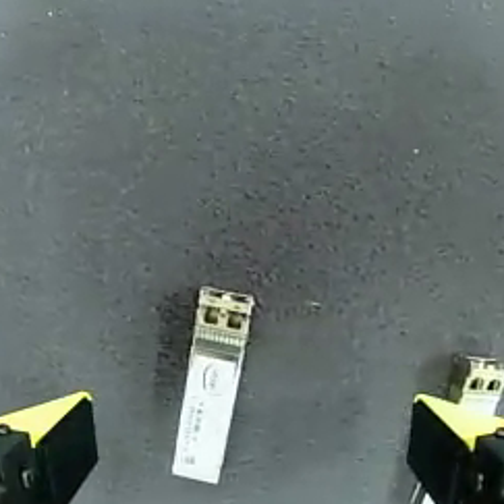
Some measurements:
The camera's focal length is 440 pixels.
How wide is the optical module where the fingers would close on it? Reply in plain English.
Looks like 1.5 centimeters.
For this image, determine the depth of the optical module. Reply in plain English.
11.4 centimeters, roughly.
